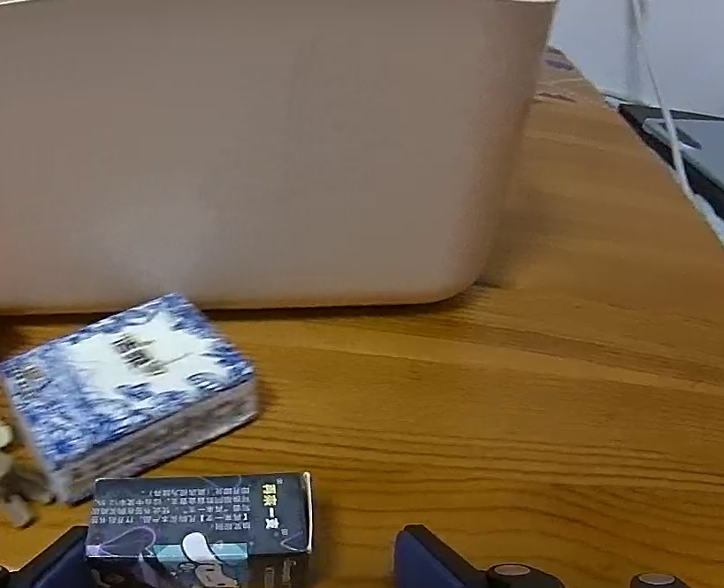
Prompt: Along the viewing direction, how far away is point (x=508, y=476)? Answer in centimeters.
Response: 19.0 centimeters

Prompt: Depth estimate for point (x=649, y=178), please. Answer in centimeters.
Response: 39.5 centimeters

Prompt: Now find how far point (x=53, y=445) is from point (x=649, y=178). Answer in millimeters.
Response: 377 millimeters

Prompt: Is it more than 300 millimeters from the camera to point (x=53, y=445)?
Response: no

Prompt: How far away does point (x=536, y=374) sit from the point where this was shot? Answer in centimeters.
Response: 22.9 centimeters

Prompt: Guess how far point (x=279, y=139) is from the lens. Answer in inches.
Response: 7.3 inches

